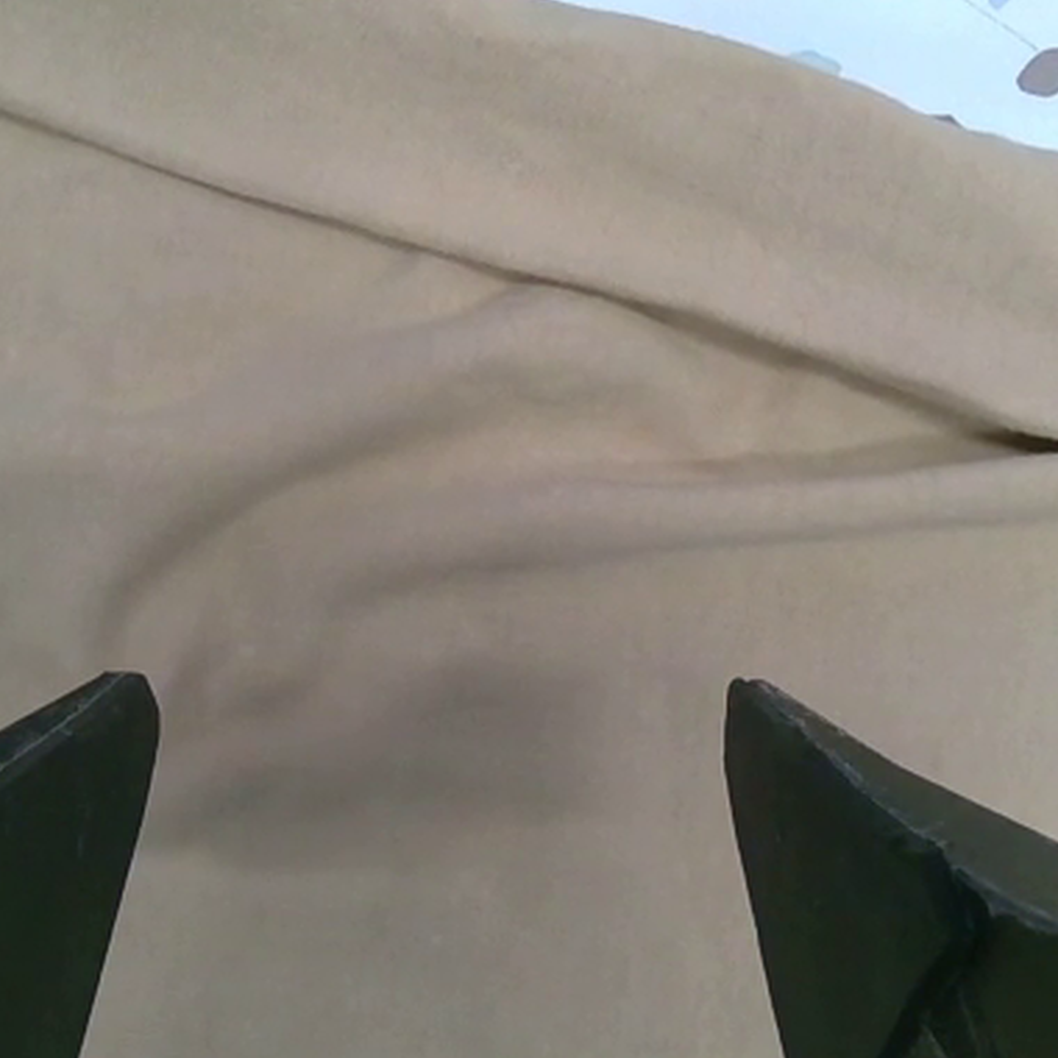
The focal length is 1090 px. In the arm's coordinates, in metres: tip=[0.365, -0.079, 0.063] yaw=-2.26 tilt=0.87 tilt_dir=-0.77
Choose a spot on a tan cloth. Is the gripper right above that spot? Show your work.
Tan cloth: pixel (123, 265)
Going straight down, the gripper lands at: (420, 665)
Offset right in the picture ≈ -0.054 m
Offset up in the picture ≈ 0.071 m
Picture right, in the arm's axes = (cos(yaw), sin(yaw)) = (cos(-2.26), sin(-2.26)) = (-0.636, -0.772)
Picture up, in the arm's axes = (-sin(yaw), cos(yaw)) = (0.772, -0.636)
Move = offset right × picture right + offset up × picture up = -0.054 × (-0.636, -0.772) + 0.071 × (0.772, -0.636) = (0.089, -0.003) m
New position = tip + move = (0.365, -0.079) + (0.089, -0.003) = (0.454, -0.082) m
Length of the move = √(0.089² + (-0.003)²) = 0.089 m
Lined up (within 0.02 m)? 0.089 ≥ 0.02, so no
